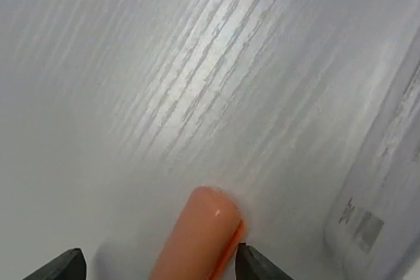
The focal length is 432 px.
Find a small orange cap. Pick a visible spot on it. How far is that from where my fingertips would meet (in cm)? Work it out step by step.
Where the fingertips would meet: pixel (159, 259), depth ≈ 14.9 cm
Small orange cap: pixel (195, 250), depth ≈ 13.9 cm
Ahead = object depth - fingertip depth = 13.9 - 14.9 = -1.0 cm
Right of the fingertips ≈ 1.2 cm
Down from the fingertips ≈ -0.4 cm
Distance = √(ahead² + right² + down²) = √((-1.0)² + 1.2² + (-0.4)²) = 1.6 cm
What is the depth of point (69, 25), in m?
0.155
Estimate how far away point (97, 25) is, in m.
0.154
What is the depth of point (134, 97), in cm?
15.4
